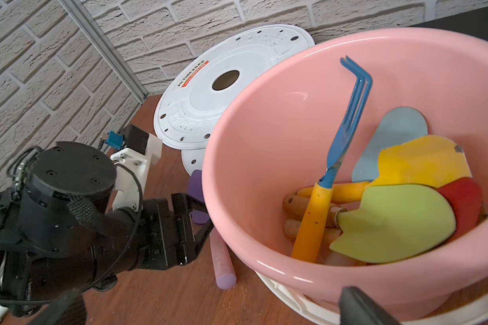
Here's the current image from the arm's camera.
Q1. How far do I need to slide sideways to line up with the pink bucket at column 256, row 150? Give it in mm.
A1. right by 45 mm

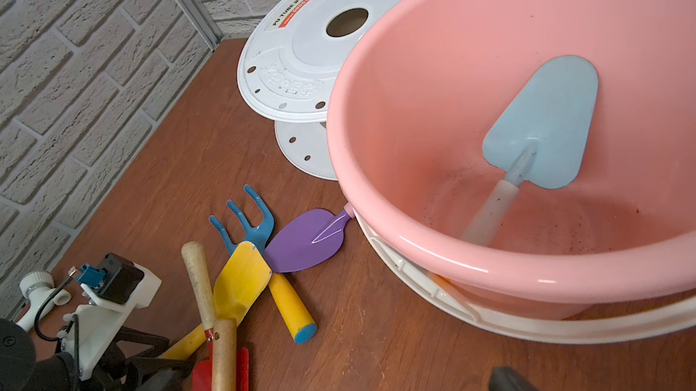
Q2. How far do I need to slide sideways to line up with the pale-blue trowel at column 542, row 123? Give it in mm.
A2. right by 158 mm

